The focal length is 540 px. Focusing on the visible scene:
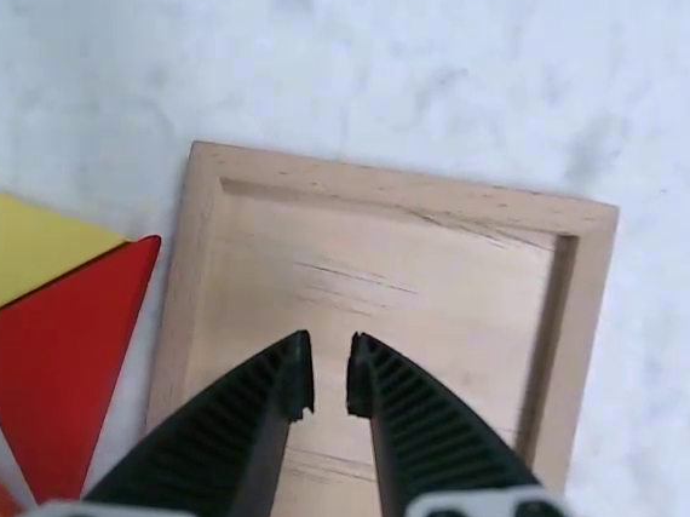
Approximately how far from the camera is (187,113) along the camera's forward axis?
164 mm

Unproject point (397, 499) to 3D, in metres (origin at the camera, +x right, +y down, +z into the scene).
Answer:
(0.008, 0.036, 0.082)

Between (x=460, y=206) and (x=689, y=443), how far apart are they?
9.5 centimetres

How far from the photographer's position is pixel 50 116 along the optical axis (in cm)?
16.6

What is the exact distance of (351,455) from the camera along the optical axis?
16.2cm

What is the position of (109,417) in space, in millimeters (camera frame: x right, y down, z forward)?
(-72, 49, 166)

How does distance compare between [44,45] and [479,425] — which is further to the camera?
[44,45]

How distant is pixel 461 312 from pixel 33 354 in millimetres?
129

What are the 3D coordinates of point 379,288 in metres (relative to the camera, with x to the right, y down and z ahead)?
(0.010, 0.009, 0.161)

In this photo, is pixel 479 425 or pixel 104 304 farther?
pixel 104 304

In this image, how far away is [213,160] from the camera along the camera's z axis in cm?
16.1

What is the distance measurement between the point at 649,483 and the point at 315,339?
10.6cm

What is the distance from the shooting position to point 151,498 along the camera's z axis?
0.081 metres

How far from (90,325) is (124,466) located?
0.086 meters

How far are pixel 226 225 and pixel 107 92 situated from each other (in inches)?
2.12

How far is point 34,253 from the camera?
0.163m

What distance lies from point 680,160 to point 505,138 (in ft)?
0.163

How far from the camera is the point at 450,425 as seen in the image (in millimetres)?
98

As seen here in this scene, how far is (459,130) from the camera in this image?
160 millimetres

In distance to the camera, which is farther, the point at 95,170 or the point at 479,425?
the point at 95,170

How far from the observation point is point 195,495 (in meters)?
0.082
